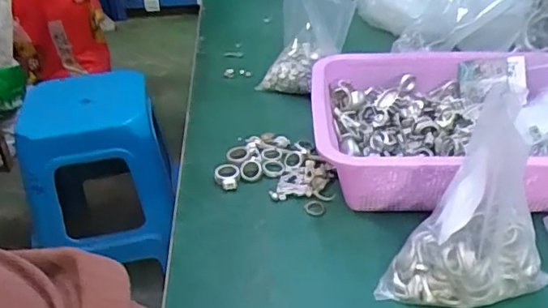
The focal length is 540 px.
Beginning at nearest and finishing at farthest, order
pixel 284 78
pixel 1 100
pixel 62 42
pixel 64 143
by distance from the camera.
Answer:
pixel 284 78 → pixel 64 143 → pixel 1 100 → pixel 62 42

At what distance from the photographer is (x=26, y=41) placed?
1.838 meters

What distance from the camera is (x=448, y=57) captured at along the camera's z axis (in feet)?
2.004

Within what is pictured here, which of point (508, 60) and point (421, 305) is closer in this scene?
point (421, 305)

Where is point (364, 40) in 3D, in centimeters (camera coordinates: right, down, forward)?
(15.2, -19.2, 90.5)

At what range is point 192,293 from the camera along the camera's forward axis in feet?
1.433

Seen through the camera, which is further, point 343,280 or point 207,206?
point 207,206

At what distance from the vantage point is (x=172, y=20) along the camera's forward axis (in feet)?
9.058

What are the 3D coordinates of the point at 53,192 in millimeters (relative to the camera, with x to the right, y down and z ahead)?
(-502, 87, 1219)

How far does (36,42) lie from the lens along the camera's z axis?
1.942 m

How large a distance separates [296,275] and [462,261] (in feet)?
0.455

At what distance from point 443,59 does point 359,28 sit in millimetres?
313

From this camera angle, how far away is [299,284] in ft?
1.451

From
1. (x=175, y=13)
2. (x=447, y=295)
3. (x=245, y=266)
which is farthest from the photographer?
(x=175, y=13)

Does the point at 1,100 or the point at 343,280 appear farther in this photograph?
the point at 1,100

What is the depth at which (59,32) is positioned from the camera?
6.320 feet

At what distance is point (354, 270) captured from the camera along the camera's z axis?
45.2cm

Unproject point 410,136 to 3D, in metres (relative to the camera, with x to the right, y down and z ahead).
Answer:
(0.146, -0.019, 0.573)

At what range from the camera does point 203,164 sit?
22.88 inches

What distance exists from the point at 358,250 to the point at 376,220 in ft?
0.145

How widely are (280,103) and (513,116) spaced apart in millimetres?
284

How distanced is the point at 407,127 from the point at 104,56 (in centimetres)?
170.0

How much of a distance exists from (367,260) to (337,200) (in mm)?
80
